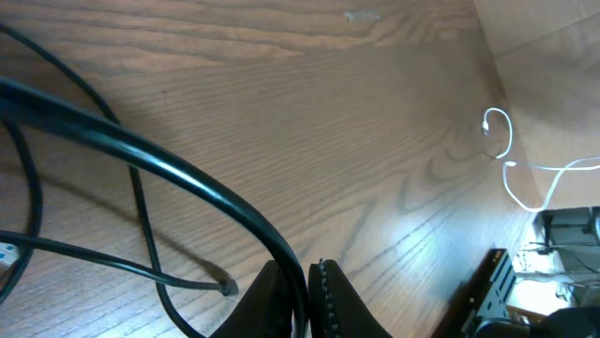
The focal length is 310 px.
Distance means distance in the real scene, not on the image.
How long would a straight line from the spot at (177,130) to the spot at (156,304) be? Answer: Roughly 12.3cm.
What distance separates the spot at (156,304) from the camera? Answer: Roughly 19.9cm.
Tell me the distance between the camera and the spot at (305,126). Answer: Roughly 31.2cm.
How far apart, point to point, are the spot at (64,260) and the spot at (210,304)? Answer: Roughly 9.7cm.
